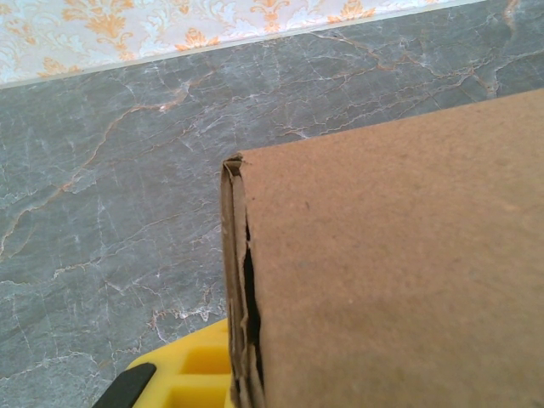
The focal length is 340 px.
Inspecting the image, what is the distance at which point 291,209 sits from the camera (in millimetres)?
62

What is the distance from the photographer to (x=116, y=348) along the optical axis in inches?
7.92

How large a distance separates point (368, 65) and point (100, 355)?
0.274 meters

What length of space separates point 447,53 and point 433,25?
0.100 ft

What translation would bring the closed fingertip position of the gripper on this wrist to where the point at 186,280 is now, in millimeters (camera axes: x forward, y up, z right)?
(118, -13, -53)

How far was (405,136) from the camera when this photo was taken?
2.70 inches

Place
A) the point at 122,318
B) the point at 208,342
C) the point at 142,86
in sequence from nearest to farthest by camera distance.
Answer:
the point at 208,342 < the point at 122,318 < the point at 142,86

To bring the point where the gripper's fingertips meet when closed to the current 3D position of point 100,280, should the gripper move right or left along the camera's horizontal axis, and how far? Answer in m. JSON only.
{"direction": "left", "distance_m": 0.112}

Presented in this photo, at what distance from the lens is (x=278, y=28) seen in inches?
11.58

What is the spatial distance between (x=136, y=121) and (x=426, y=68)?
0.228 m

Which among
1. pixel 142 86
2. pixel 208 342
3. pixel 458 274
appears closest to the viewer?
pixel 458 274

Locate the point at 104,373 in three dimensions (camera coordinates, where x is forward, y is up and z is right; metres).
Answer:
(0.196, -0.100, -0.097)

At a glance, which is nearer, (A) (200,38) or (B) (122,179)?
(B) (122,179)

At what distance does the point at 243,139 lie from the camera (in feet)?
0.810

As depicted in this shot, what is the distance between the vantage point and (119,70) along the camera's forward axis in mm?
294

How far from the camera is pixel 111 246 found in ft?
0.749

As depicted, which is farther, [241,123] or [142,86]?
[142,86]

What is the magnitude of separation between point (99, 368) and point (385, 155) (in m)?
0.210

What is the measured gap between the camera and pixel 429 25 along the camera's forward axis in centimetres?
26.5

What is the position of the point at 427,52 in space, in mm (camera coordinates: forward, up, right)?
(255, 117, 122)

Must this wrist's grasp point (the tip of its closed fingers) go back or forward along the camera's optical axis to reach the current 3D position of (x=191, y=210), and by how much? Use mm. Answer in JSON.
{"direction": "forward", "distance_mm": 137}

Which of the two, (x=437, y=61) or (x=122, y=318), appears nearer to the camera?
(x=122, y=318)

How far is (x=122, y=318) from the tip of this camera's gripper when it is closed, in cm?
15.1

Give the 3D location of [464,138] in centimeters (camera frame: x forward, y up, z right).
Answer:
(6.6, 1.3, 3.9)

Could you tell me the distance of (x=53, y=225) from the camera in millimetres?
241

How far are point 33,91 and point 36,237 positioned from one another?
14.8 cm

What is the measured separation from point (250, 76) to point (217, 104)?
0.117 ft
